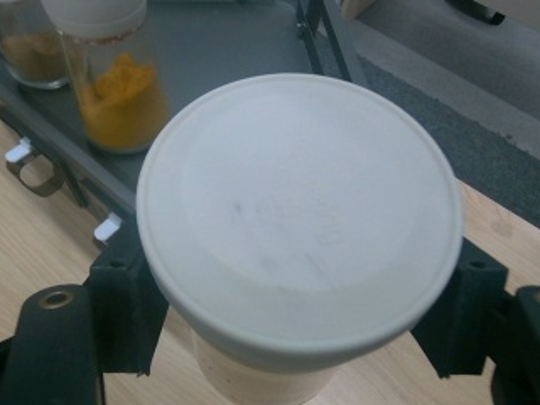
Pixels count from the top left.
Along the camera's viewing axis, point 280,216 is 2.5 inches out.
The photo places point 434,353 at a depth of 3.2 inches.
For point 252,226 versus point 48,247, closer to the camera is point 252,226.
